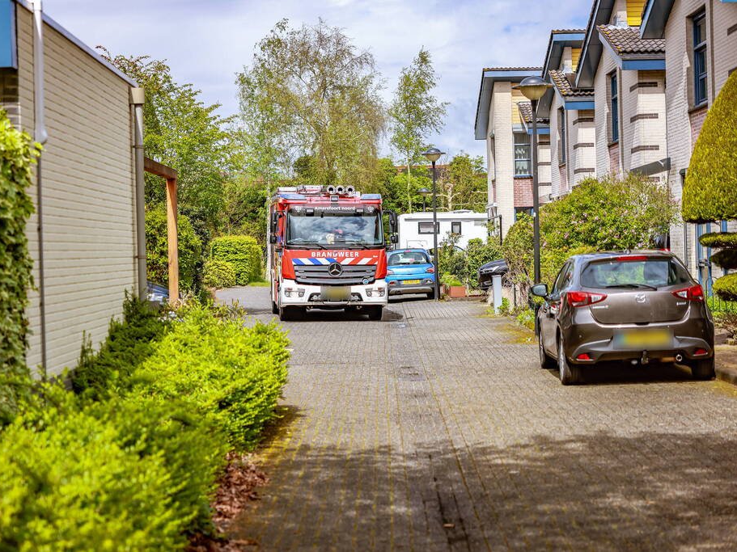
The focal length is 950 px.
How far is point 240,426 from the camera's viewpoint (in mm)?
7172

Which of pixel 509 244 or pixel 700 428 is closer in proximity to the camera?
pixel 700 428

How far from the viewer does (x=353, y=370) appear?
13.2 metres

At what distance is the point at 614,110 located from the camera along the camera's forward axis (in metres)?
27.1

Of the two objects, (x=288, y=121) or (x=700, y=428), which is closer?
(x=700, y=428)

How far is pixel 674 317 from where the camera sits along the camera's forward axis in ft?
35.4

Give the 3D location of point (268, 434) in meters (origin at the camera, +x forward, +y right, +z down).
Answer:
(8.27, -0.87, 1.38)

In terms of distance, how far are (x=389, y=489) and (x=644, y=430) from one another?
2.91 metres

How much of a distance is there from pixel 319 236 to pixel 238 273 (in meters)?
25.7

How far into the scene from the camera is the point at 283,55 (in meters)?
41.2

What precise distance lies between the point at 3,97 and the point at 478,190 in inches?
2715

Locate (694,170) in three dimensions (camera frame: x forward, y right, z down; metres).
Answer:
(15.08, 5.15, -1.67)

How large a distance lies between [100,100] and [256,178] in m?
44.3

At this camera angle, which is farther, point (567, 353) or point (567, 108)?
point (567, 108)

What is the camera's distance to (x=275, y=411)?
9277mm

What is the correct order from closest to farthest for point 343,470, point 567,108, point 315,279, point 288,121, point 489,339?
point 343,470, point 489,339, point 315,279, point 567,108, point 288,121

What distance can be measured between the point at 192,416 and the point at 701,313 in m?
7.19

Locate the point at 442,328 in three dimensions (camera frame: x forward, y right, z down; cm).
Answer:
(2048, 158, 113)

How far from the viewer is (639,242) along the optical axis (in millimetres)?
20572

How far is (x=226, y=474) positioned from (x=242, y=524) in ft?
2.97

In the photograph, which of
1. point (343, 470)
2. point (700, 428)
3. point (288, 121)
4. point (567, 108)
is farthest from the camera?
point (288, 121)

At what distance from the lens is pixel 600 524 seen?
539cm

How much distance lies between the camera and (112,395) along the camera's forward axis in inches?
257
